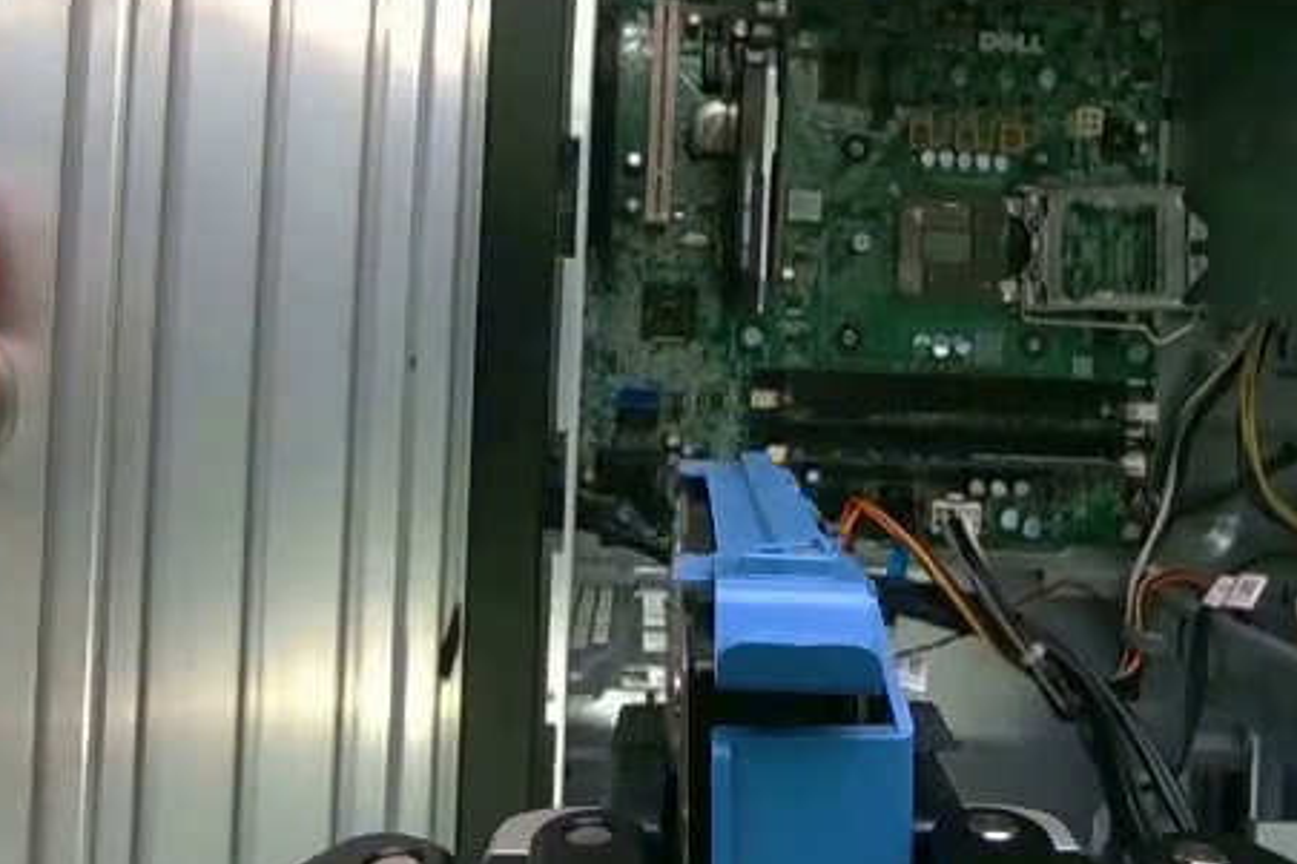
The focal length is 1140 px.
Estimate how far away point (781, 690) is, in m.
0.12
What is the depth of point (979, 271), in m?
0.45
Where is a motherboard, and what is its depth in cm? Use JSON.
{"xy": [890, 231], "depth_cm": 45.4}
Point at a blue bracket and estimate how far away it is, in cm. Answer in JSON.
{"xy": [807, 799], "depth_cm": 11.9}
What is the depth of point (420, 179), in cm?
46.4
